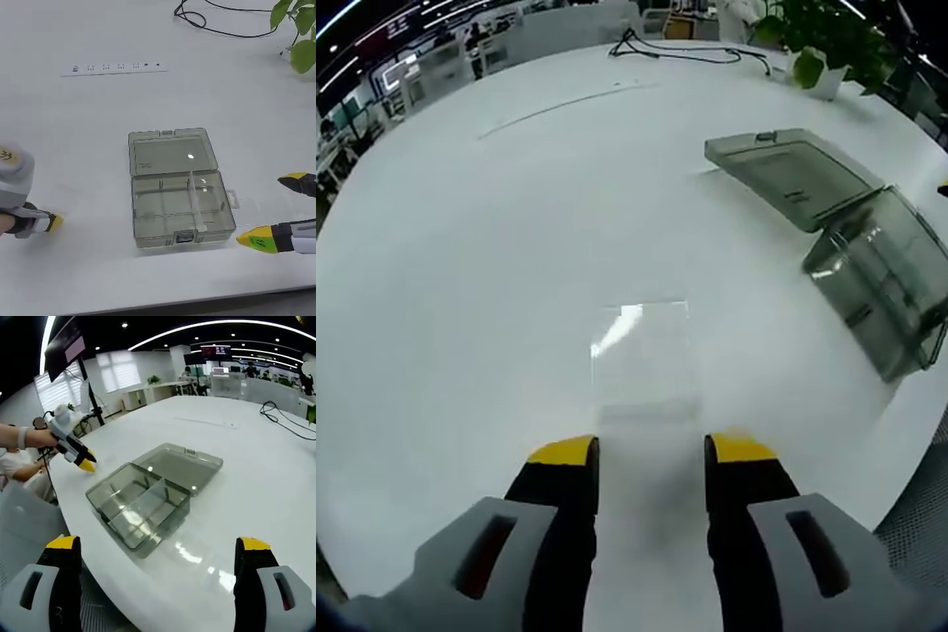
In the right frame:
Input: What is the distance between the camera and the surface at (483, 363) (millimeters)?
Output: Looks like 152 mm.
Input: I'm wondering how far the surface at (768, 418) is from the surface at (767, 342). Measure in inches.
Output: roughly 1.8 in
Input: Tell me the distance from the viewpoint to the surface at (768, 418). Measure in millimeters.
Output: Close to 131 mm.
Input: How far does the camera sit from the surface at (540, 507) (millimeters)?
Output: Roughly 64 mm from the viewpoint.
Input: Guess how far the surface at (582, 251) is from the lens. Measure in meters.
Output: Roughly 0.183 m from the viewpoint.
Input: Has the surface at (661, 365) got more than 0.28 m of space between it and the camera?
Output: Nope
